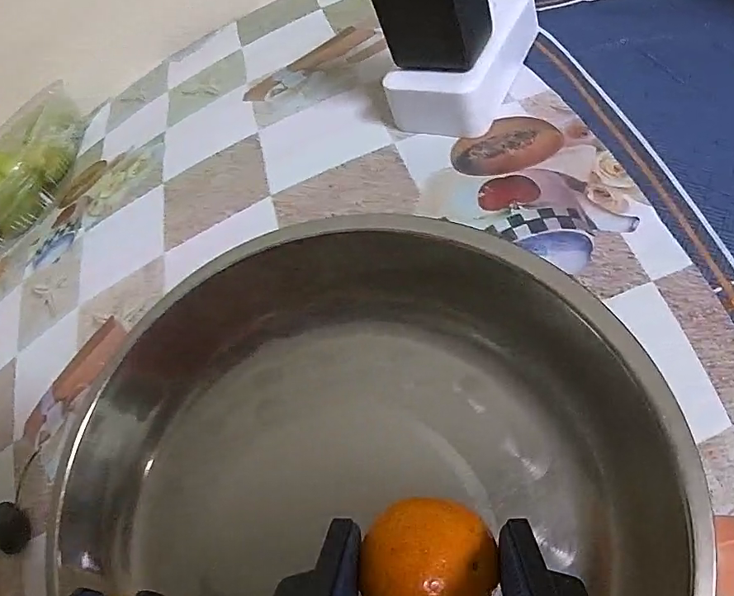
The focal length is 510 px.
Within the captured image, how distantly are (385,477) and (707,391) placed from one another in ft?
0.38

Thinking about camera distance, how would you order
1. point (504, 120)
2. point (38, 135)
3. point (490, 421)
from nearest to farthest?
point (490, 421), point (504, 120), point (38, 135)

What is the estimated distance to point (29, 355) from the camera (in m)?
0.27

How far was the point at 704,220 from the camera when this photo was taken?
0.570 ft

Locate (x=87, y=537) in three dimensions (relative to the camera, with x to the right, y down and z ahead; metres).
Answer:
(-0.118, 0.090, 0.168)

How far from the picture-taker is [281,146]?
271 millimetres

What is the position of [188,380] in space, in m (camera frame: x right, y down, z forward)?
(-0.075, 0.031, 0.200)

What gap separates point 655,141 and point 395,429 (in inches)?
6.90

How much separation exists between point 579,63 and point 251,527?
0.906 ft

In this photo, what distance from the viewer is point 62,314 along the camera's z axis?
0.887ft

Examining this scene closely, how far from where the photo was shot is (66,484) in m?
0.17

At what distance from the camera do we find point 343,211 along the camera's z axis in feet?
0.76

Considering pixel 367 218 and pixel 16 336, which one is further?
pixel 16 336

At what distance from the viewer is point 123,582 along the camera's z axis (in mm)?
168

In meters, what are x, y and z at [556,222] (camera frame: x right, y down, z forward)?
(0.075, -0.033, 0.193)

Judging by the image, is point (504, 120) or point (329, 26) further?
point (329, 26)

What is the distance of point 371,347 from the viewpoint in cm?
18.7

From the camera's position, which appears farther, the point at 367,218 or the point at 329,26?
the point at 329,26

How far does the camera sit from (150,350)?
0.632 feet

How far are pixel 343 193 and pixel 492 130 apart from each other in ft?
0.25

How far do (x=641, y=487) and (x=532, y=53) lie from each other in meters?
0.24

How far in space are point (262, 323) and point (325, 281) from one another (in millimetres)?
32

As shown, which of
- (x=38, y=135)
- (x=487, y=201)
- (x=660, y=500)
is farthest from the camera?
(x=38, y=135)
